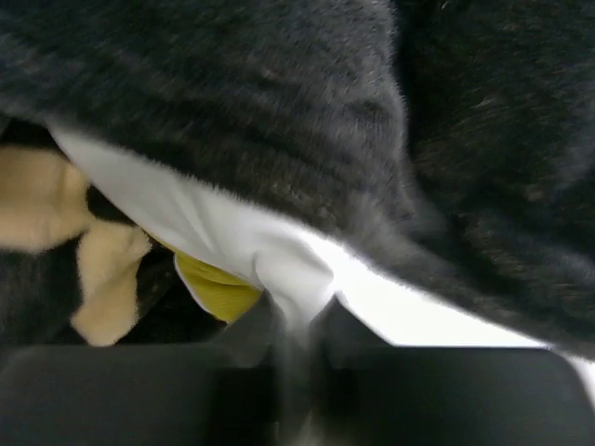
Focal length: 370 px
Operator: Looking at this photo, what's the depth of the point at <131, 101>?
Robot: 10.0 cm
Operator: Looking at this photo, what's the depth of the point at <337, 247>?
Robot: 10.8 cm
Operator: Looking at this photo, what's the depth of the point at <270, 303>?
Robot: 10.8 cm
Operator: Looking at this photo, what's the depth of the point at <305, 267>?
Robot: 10.8 cm
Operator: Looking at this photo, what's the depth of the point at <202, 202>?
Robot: 10.8 cm
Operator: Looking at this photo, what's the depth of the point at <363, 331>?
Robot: 8.7 cm
